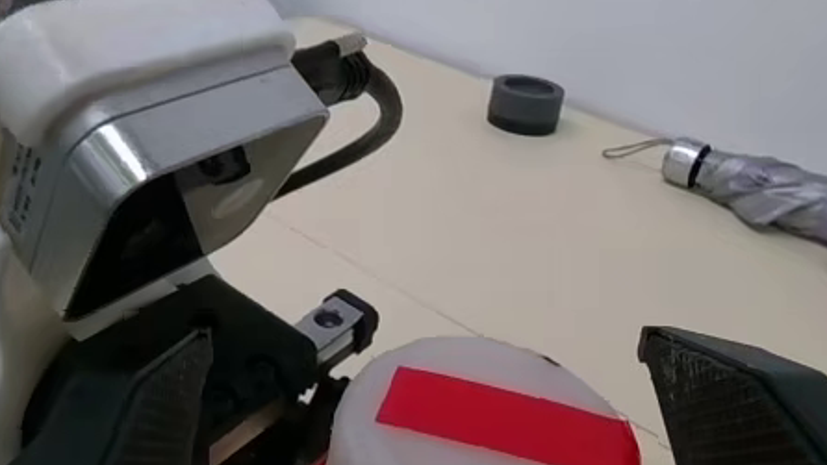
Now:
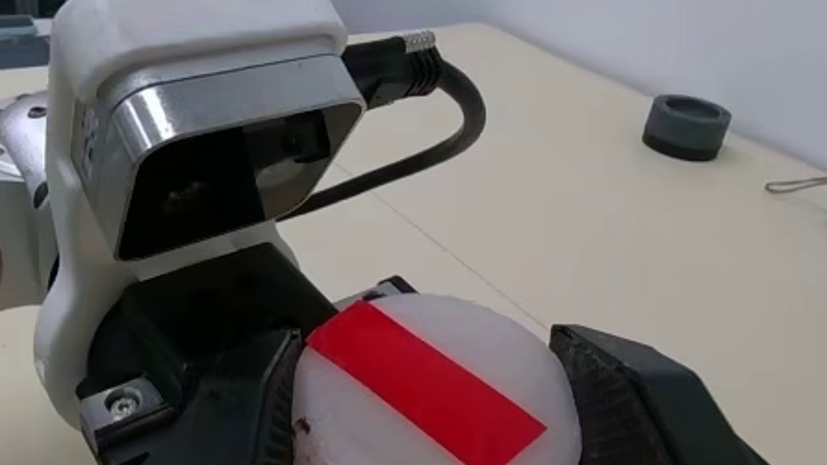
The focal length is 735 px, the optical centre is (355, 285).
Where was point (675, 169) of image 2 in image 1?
[521, 146]
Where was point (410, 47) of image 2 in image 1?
[344, 51]
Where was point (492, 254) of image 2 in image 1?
[373, 250]
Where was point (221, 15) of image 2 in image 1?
[167, 40]
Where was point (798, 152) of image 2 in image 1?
[622, 118]
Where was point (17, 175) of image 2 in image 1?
out of view
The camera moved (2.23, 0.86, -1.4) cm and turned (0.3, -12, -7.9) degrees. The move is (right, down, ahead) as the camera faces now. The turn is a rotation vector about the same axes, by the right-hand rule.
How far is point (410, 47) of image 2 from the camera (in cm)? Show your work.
Same point in image 1: (344, 51)
Lens distortion: small
Without the rotation = (344, 51) rotated by (-0.3, 12, 7.9) degrees = (532, 61)
Disparity in x = 532 − 410 = 122 px
Pixels from centre = 532 − 355 = 177 px
Depth = (focal length × move right − pixels from centre × move ahead) / disparity = (735 × 2.23 − 177 × (-1.4)) / 122 = (1639.05 − (-247.8)) / 122 = 1886.85 / 122 = 15.5 cm
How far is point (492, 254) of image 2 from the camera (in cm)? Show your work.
Same point in image 1: (373, 250)
Lens distortion: small
Without the rotation = (373, 250) rotated by (-0.3, 12, 7.9) degrees = (534, 267)
Disparity in x = 534 − 492 = 42 px
Pixels from centre = 534 − 355 = 179 px
Depth = (focal length × move right − pixels from centre × move ahead) / disparity = (735 × 2.23 − 179 × (-1.4)) / 42 = (1639.05 − (-250.6)) / 42 = 1889.65 / 42 = 45.0 cm
